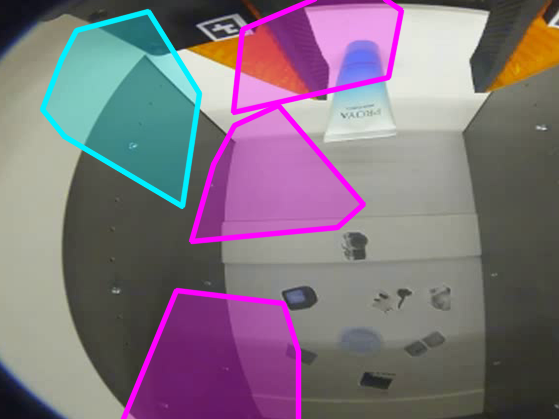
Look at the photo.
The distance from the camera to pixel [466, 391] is 34.1 cm.
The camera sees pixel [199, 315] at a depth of 39.2 cm.
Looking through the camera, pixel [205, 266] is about 42.7 cm away.
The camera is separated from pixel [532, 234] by 23.5 cm.
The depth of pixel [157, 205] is 34.6 cm.
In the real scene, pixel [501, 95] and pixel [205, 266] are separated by 44.5 cm, point to point.
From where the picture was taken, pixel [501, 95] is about 27.0 cm away.
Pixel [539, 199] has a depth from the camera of 21.9 cm.
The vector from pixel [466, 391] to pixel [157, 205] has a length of 50.0 cm.
